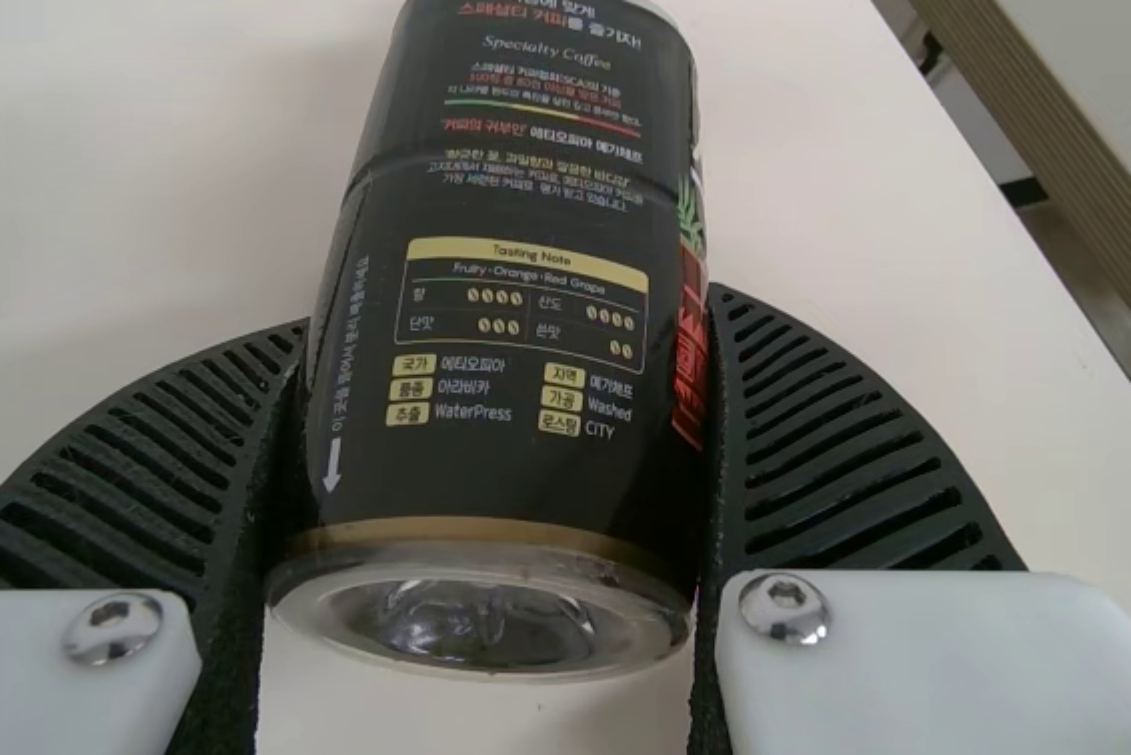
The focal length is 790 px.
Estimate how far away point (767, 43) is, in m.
0.270
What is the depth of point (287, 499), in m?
0.095
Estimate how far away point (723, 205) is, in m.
0.235
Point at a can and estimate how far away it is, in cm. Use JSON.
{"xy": [501, 415], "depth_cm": 9.0}
